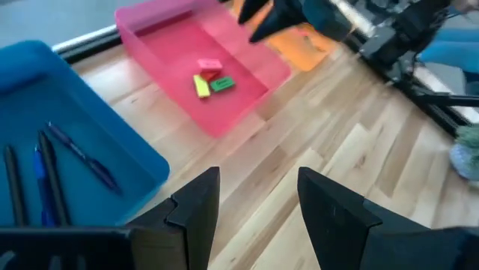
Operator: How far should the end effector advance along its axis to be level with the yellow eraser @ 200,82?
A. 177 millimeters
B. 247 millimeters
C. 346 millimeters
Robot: C
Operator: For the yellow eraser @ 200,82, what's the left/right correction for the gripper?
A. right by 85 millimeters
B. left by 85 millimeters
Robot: B
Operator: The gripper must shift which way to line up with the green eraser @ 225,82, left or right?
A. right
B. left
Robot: B
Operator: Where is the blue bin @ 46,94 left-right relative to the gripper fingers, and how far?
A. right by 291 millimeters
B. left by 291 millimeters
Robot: B
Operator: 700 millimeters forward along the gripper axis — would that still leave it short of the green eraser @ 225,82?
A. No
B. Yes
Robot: A
